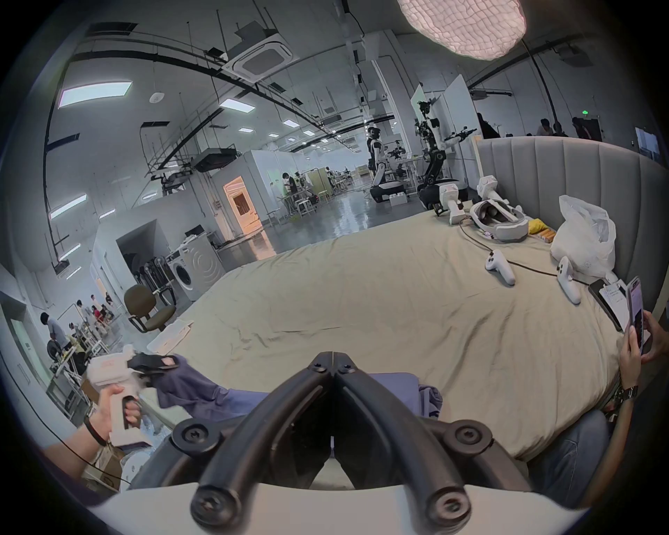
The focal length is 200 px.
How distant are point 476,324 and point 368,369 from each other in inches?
9.82

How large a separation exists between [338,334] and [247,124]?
8.442 m

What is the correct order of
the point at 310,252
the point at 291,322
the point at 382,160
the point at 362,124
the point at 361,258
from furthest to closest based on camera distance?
1. the point at 362,124
2. the point at 382,160
3. the point at 310,252
4. the point at 361,258
5. the point at 291,322

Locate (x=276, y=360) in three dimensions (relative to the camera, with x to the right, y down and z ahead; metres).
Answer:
(-0.149, 0.238, 0.460)

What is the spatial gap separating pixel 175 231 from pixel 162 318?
245.01 inches

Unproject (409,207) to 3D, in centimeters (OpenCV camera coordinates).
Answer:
(121.9, -98.5, 297.6)

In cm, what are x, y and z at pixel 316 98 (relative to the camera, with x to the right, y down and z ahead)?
(-71.5, -670.2, 595.7)

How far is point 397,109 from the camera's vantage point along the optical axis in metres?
4.302

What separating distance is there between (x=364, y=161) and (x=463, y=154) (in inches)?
188.05

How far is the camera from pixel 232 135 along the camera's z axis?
19.395 feet

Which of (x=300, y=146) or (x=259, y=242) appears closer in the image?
(x=259, y=242)

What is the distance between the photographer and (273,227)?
614.3 cm

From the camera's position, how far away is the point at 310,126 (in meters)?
6.364

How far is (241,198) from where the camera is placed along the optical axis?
7101mm

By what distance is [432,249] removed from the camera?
673 millimetres

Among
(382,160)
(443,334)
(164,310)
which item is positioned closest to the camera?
(443,334)

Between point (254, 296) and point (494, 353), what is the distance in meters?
0.873

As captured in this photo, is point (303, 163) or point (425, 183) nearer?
point (425, 183)

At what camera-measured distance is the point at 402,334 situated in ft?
1.332

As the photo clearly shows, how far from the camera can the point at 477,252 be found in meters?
0.548

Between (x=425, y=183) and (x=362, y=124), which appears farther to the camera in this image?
(x=362, y=124)

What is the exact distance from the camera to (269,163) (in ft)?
22.295

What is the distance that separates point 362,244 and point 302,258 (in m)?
0.335
